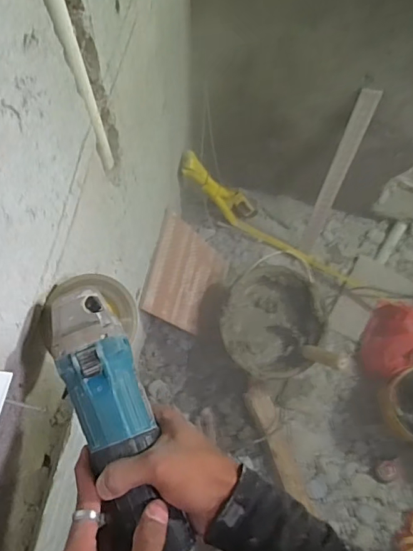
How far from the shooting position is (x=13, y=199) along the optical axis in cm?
36.9

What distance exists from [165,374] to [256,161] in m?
0.64

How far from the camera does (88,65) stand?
0.49 m

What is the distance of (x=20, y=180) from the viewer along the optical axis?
0.37 metres

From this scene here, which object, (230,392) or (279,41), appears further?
(230,392)

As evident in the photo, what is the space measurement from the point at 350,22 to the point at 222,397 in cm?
91.7

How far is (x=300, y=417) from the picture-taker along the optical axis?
132.9 cm

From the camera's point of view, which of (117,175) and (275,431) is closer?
(117,175)

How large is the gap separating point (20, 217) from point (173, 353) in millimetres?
1012

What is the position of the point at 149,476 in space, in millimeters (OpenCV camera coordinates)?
(-46, 154, 365)

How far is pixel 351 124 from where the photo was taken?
1.03 metres

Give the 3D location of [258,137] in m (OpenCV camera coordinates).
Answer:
(0.117, -0.335, 1.208)

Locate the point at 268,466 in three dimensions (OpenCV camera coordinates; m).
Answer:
(0.157, 0.515, 1.313)

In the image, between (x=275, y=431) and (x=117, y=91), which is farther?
(x=275, y=431)

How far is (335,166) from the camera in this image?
1.12m

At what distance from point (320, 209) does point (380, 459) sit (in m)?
0.69

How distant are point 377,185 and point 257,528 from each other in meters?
1.05

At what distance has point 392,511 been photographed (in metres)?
1.26

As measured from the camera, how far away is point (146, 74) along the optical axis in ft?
2.21

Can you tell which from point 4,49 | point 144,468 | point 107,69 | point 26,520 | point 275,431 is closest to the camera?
point 4,49

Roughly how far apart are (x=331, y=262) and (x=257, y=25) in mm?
749

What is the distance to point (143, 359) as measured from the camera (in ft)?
4.60

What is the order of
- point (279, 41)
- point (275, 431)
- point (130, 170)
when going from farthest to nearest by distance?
point (275, 431) → point (279, 41) → point (130, 170)
